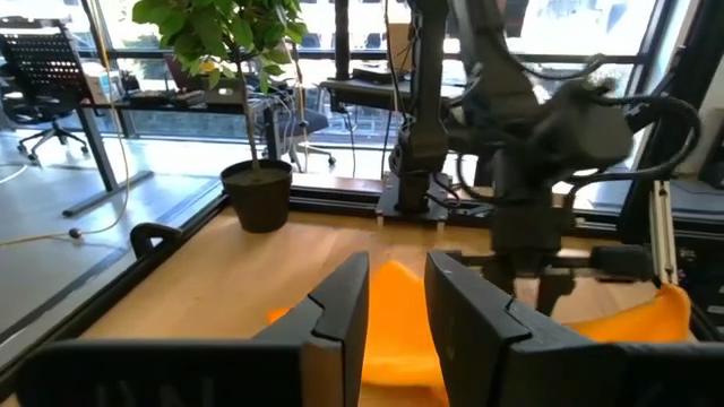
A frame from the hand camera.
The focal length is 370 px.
The spot at (52, 139) is at a depth of 3.70 m.
Between the spot at (215, 199) and the spot at (326, 85), the one that lies farther from the camera is the spot at (326, 85).
The spot at (255, 242) has a depth from the camera of 0.61 m.
The range from the camera to the spot at (19, 196) is 2.74 m.
Of the spot at (438, 43) and the spot at (313, 147), the one with the larger depth is the spot at (313, 147).
